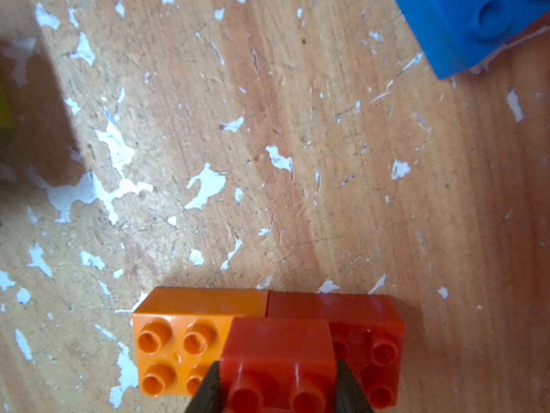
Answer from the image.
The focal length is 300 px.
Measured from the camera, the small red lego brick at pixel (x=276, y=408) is 73 millimetres away.
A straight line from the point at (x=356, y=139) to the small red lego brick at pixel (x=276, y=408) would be 84 millimetres long.
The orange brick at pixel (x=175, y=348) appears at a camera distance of 106 millimetres.
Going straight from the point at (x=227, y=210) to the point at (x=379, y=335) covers 69 millimetres.
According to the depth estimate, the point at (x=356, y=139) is 109 millimetres from the camera.
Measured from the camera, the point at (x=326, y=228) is 116 millimetres away.
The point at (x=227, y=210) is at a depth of 116 millimetres.
